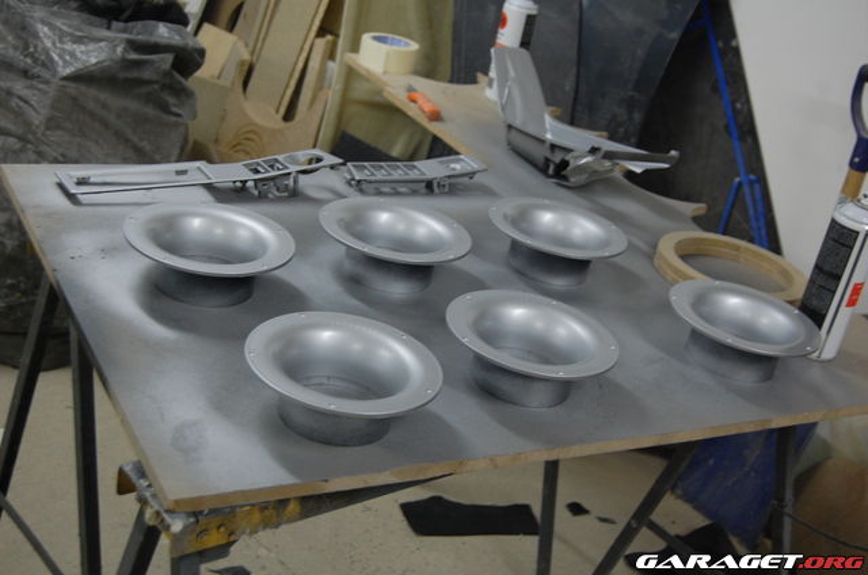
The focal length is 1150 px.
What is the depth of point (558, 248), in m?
1.498
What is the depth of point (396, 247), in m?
1.377
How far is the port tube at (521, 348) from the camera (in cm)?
123.3
